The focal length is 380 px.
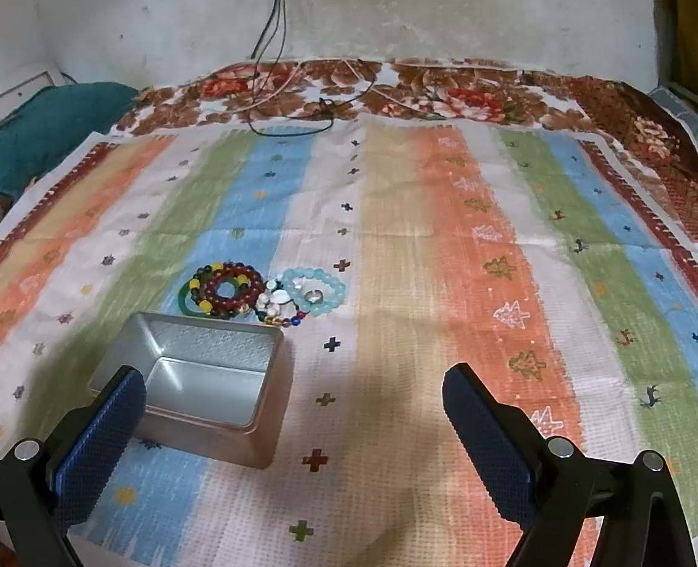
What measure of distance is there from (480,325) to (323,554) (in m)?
0.260

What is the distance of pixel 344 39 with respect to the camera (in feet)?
2.954

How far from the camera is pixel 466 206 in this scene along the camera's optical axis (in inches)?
20.53

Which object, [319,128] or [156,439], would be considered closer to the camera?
[156,439]

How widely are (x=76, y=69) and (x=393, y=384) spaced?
1447 millimetres

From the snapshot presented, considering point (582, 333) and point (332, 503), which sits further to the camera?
point (582, 333)

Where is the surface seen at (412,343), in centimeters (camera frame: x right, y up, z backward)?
(6.1, -5.7, -35.1)

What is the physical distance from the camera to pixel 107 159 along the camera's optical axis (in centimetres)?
73.1

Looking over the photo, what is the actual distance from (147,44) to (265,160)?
0.761 metres

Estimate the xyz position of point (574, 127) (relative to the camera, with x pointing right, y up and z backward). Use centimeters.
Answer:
(57.5, 37.2, -75.4)

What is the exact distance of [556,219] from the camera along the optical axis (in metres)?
0.506

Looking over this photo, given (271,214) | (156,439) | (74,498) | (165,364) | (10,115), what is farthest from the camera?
(10,115)

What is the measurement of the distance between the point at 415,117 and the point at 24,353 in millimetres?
826

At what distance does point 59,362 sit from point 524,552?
438 millimetres

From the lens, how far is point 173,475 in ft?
0.807

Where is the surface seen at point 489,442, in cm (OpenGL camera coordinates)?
(3.7, -4.1, -8.6)

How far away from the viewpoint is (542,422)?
0.919 feet

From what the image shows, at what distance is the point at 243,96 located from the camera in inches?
35.44

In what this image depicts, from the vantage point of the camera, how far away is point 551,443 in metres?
0.074

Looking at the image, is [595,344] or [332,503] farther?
[595,344]

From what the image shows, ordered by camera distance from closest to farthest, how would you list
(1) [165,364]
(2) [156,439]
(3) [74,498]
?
1. (3) [74,498]
2. (2) [156,439]
3. (1) [165,364]

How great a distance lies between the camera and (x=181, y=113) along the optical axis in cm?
86.2

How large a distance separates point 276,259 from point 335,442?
0.787 feet
